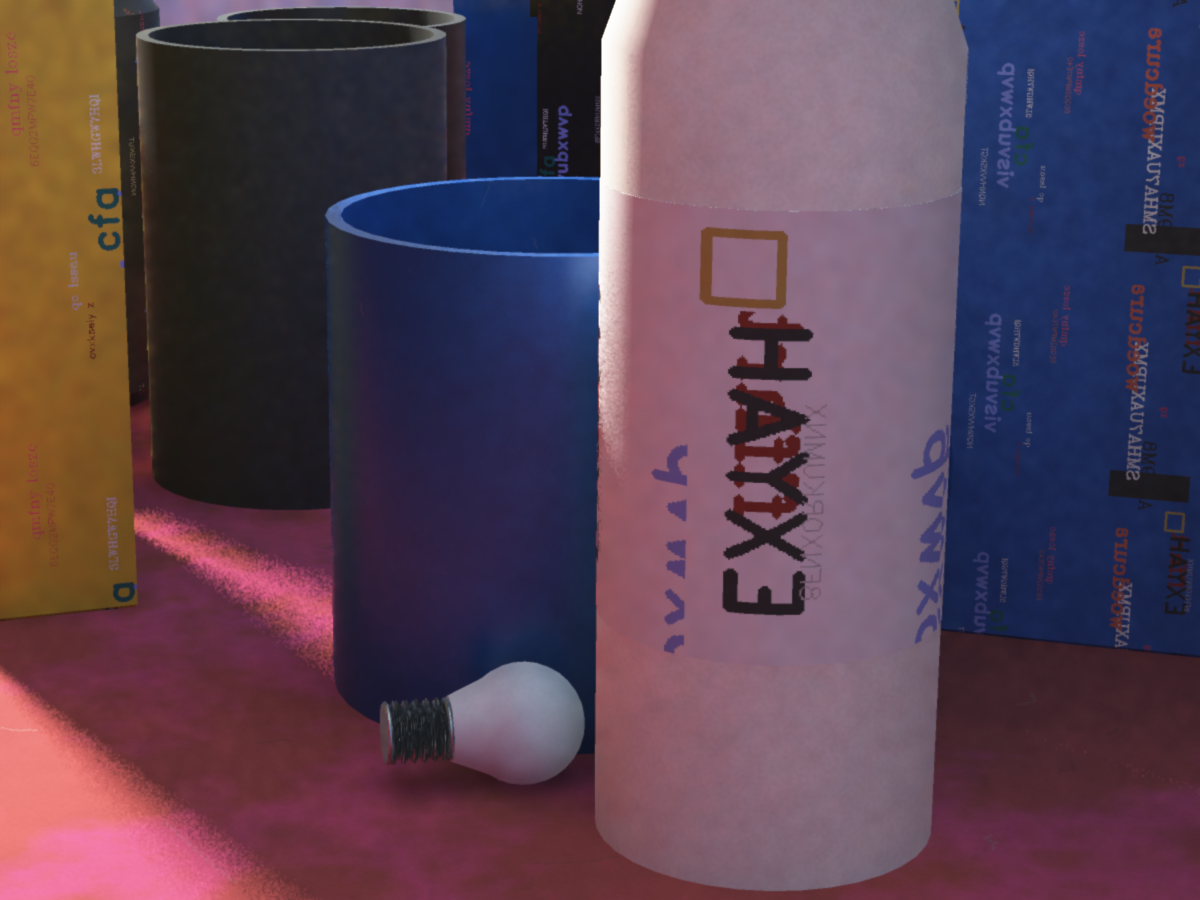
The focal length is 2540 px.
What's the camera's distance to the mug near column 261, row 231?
620 millimetres
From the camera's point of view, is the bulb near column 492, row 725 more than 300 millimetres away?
Yes
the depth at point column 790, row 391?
402 millimetres
